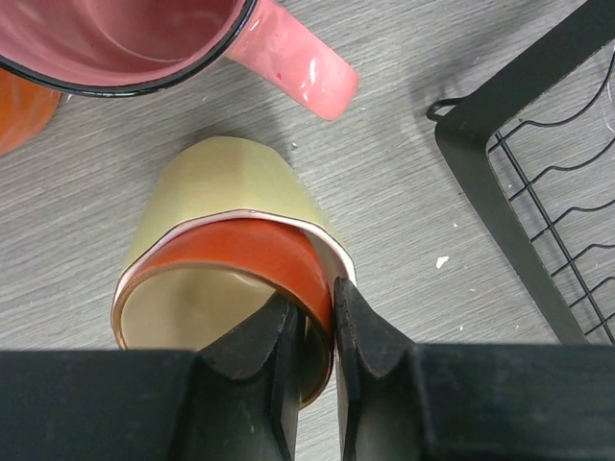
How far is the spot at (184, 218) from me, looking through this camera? Around 122 mm.
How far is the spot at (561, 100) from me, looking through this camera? Around 233 mm.
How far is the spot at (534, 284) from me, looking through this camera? Around 243 mm.
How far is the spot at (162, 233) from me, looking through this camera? Around 118 mm.
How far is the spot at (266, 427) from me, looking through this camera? Around 65 mm.
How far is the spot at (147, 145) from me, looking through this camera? Around 227 mm.
